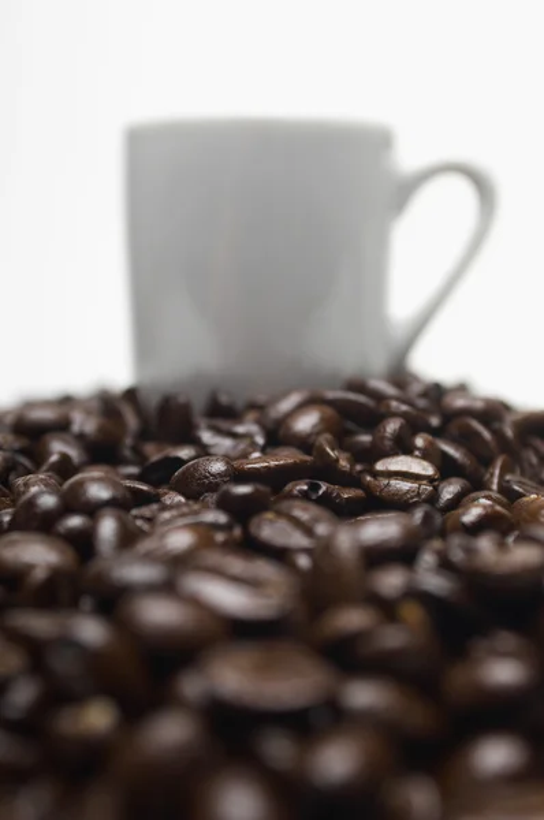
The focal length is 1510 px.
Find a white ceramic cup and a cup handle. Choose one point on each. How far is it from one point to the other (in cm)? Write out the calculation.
White ceramic cup: at (272, 253), depth ≈ 32.5 cm
Cup handle: at (465, 258), depth ≈ 34.5 cm
Gap across the image ≈ 4.4 cm
Depth gap = 34.5 - 32.5 = 2.0 cm
Straight-line distance = √(gap across the image² + depth gap²) = √(4.4² + 2.0²) = 4.8 cm
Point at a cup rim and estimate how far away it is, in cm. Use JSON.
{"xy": [264, 123], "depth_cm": 32.2}
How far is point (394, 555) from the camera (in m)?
0.233
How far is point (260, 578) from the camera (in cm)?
22.3
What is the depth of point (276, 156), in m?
0.322
